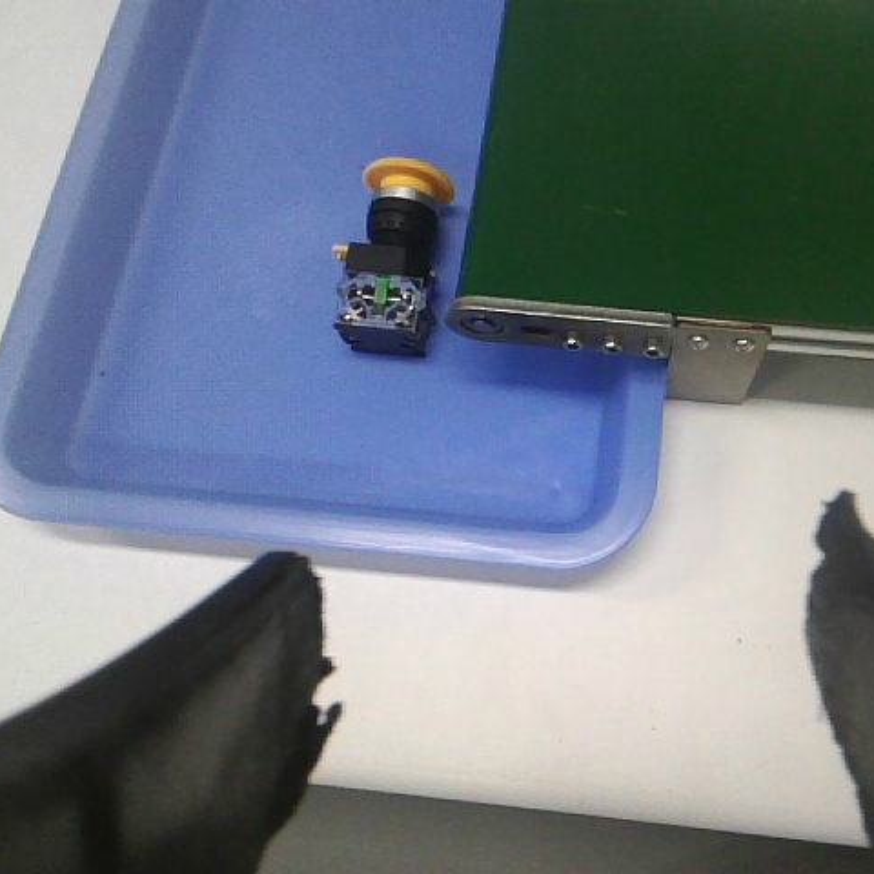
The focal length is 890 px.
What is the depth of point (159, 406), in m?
0.370
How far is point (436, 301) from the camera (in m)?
0.379
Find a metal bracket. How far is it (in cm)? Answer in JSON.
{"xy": [716, 354], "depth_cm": 32.3}
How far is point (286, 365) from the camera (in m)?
0.375
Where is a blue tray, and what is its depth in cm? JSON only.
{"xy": [177, 390], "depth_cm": 37.2}
